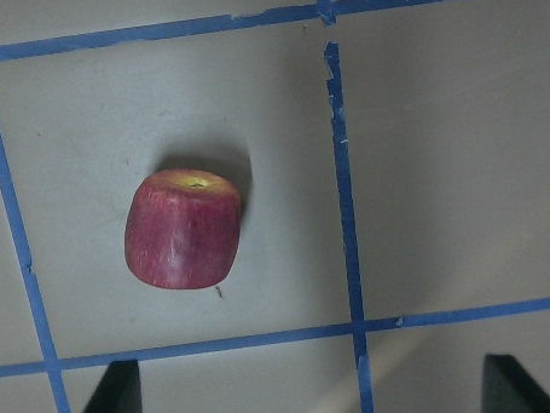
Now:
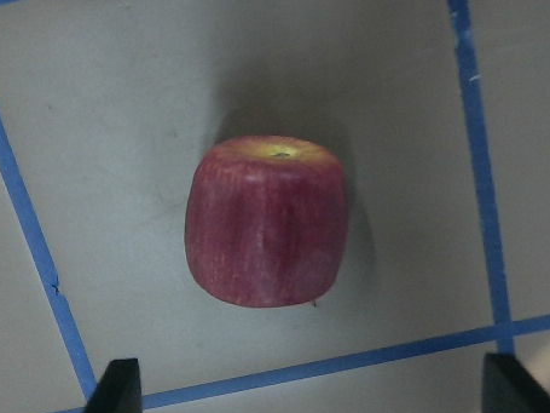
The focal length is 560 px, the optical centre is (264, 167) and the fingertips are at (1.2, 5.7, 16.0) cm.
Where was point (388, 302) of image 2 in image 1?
[275, 298]
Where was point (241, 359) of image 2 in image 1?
[163, 332]
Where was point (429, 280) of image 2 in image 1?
[305, 284]
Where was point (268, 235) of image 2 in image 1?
[177, 239]
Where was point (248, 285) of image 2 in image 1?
[161, 272]
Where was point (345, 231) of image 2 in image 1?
[234, 242]
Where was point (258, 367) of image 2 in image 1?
[175, 340]
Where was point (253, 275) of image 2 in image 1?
[165, 266]
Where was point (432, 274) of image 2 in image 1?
[307, 280]
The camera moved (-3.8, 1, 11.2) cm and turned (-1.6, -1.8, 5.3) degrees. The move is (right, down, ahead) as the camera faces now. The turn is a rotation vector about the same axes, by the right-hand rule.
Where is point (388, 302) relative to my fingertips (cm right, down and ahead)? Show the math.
In image 1: (275, 298)
Lens distortion: small
Without the rotation = (275, 298) rotated by (1.6, 1.8, -5.3) degrees = (304, 279)
Shift in x = 304 - 388 = -84 px
Pixels from centre = 304 - 264 = 40 px
Depth = (focal length * move right - pixels from centre * move ahead) / shift = (560 * (-3.8) - 40 * 11.2) / (-84) = (-2128 - 448) / (-84) = -2576 / (-84) = 30.7 cm
Right of the camera = (x - centre x) * depth / focal length = (388 - 264) * 30.7 / 560 = 6.8 cm
Down from the camera = (y - centre y) * depth / focal length = (302 - 167) * 30.7 / 560 = 7.4 cm
Offset = (right, down, depth) - fingertips = (6.8, 7.4, 30.7) - (1.2, 5.7, 16.0) = (5.6, 1.7, 14.7) cm
Would closing now pinch that exact spot? no
